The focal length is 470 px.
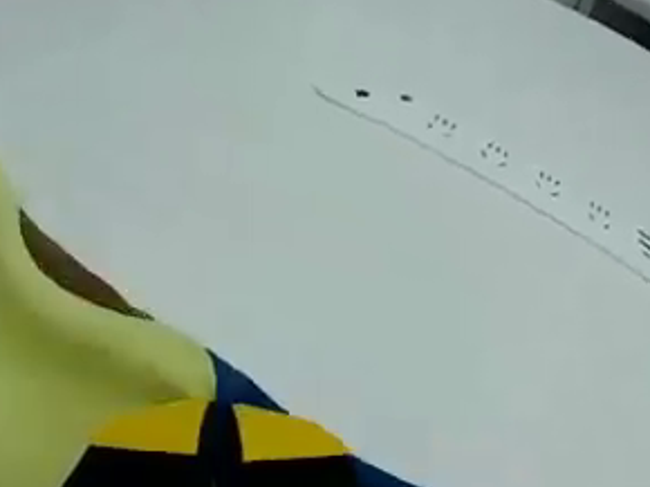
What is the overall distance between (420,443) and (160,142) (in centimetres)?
20.8

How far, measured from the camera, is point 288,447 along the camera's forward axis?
0.09 metres

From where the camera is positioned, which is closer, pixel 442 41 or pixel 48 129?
pixel 48 129

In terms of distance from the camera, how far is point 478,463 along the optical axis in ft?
0.54

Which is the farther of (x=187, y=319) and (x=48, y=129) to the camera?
(x=48, y=129)

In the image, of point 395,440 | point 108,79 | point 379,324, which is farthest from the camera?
point 108,79

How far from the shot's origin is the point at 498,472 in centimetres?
16.4

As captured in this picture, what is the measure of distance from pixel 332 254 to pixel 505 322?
9.1 cm

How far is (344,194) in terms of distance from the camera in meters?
0.25

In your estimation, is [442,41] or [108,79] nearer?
[108,79]

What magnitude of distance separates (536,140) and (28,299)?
1.123ft

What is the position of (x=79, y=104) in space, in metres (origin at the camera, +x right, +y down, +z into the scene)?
(-0.158, -0.090, 0.268)

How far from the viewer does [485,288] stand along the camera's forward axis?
225mm

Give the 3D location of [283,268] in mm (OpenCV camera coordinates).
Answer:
(-18, 11, 212)

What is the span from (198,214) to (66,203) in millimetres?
69

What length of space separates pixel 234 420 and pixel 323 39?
0.36 meters

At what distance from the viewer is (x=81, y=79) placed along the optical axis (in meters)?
0.29

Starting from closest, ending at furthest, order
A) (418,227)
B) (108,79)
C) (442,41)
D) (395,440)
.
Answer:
1. (395,440)
2. (418,227)
3. (108,79)
4. (442,41)

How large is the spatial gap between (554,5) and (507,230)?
631 millimetres

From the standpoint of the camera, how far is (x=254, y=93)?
30.6 centimetres

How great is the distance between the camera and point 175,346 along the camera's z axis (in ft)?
0.44

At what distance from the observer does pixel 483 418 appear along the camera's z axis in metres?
0.18

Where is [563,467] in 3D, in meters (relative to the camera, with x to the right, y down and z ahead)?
(0.107, 0.095, 0.167)
